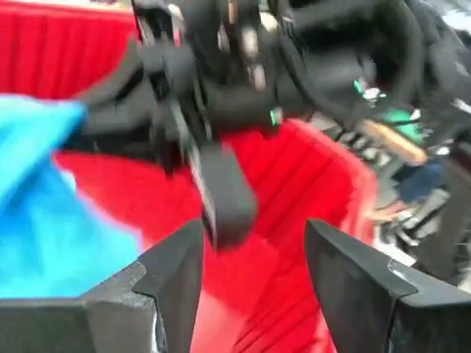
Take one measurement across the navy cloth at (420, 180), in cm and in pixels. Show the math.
Actual size: about 19.7 cm
Edge pixels: (413, 172), (430, 192)
Size in the image = sqrt((430 - 413)^2 + (192 - 172)^2) = 26 px
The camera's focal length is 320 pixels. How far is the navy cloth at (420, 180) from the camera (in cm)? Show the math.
Depth = focal length * actual size / size in the image = 320 * 19.7 / 26 = 242.5 cm
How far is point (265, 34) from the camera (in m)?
0.167
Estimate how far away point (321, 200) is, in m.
0.382
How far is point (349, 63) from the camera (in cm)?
19.3
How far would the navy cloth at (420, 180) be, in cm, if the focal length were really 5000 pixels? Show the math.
Depth = focal length * actual size / size in the image = 5000 * 19.7 / 26 = 3788.5 cm
